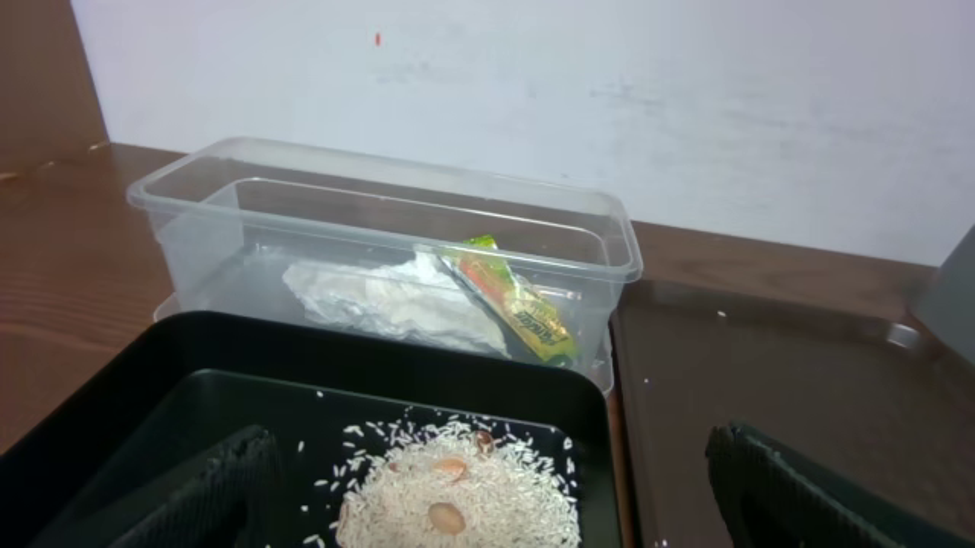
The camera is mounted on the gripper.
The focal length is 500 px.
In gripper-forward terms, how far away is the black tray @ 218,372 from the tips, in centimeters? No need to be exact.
Around 19 centimeters to go.
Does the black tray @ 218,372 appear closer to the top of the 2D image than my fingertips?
Yes.
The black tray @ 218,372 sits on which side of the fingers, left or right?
Left, no doubt.
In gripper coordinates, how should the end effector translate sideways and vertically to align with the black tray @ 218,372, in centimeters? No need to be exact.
Shift 18 centimeters left and 12 centimeters down.
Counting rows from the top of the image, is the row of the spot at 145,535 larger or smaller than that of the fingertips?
The row number is larger for the spot at 145,535.
